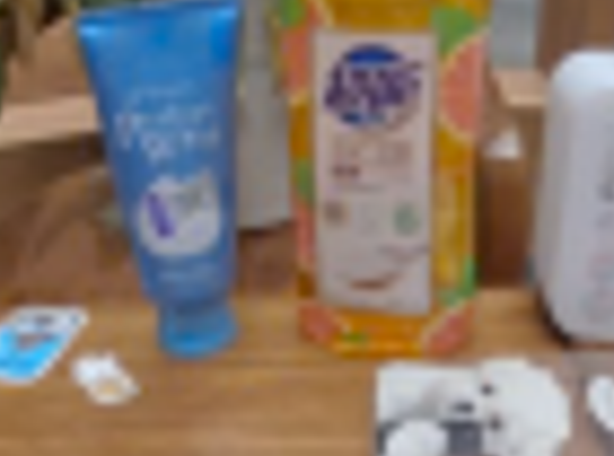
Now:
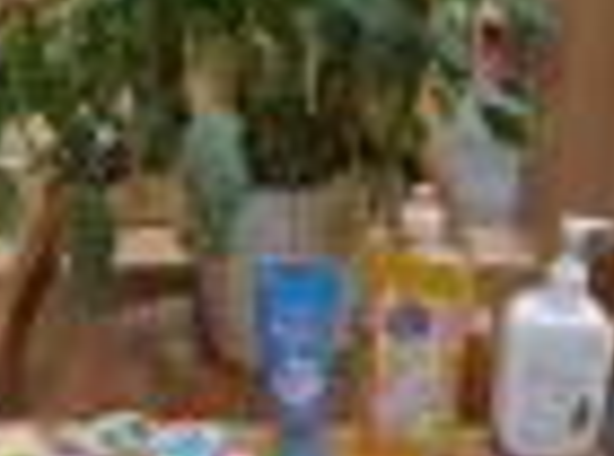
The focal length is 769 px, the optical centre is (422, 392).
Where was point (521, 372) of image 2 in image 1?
[587, 185]
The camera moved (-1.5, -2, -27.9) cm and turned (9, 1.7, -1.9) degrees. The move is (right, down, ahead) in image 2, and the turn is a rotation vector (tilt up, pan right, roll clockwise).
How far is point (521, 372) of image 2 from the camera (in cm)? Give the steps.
Match in image 1: (587, 185)
Lens distortion: too large to triangulate
Depth: about 59.6 cm
